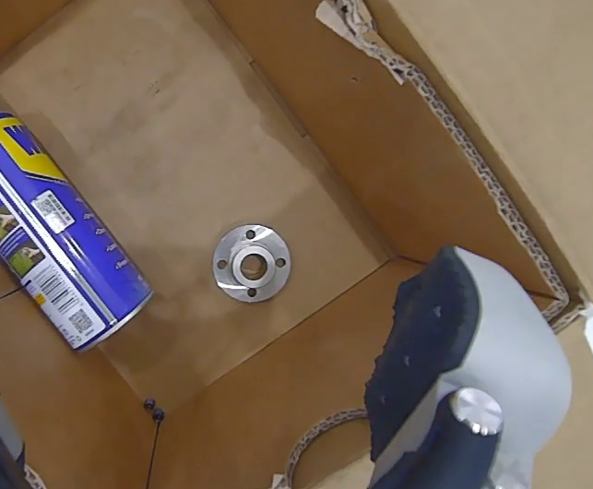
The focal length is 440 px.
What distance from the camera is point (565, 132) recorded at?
0.18 meters

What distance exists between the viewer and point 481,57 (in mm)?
175

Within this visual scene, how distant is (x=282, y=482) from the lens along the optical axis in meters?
0.19

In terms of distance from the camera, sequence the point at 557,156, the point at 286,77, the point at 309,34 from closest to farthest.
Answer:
the point at 557,156 < the point at 309,34 < the point at 286,77

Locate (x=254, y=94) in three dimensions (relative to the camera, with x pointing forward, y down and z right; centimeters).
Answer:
(31.6, -10.7, -3.1)

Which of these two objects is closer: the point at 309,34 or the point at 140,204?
the point at 309,34

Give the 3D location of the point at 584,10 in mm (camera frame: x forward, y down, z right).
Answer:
(169, -81, 100)

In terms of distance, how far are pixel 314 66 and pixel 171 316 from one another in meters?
0.20

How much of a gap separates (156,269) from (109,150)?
3.69 inches

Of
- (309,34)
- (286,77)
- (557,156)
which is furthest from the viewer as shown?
(286,77)

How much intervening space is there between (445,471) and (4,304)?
243 mm

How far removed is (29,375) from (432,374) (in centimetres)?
20.9

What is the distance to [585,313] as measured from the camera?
0.659ft

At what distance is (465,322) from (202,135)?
0.26 m

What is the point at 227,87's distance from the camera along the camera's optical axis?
31.2 cm

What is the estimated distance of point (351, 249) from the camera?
0.34 metres

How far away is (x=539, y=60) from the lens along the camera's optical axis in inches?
6.87

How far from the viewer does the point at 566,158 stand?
18.4 cm

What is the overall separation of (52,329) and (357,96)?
0.22 meters

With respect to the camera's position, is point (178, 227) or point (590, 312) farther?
point (178, 227)

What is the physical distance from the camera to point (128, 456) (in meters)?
0.24

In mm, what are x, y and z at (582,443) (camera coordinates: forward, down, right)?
(209, 85, 121)

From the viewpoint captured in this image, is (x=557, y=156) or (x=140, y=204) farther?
(x=140, y=204)
